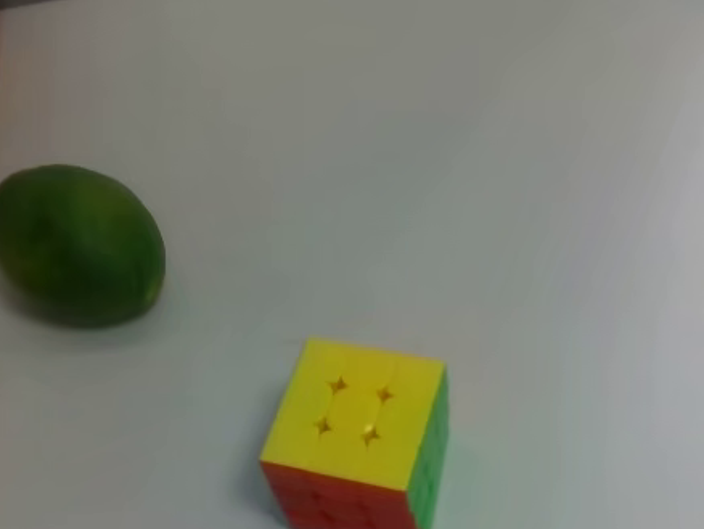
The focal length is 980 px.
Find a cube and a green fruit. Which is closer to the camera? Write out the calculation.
Cube: at (352, 454), depth ~ 33.1 cm
Green fruit: at (71, 233), depth ~ 39.3 cm
Depths: 33.1 < 39.3
Closer: cube
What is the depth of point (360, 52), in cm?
51.4
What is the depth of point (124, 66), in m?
0.52
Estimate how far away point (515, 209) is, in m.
0.45
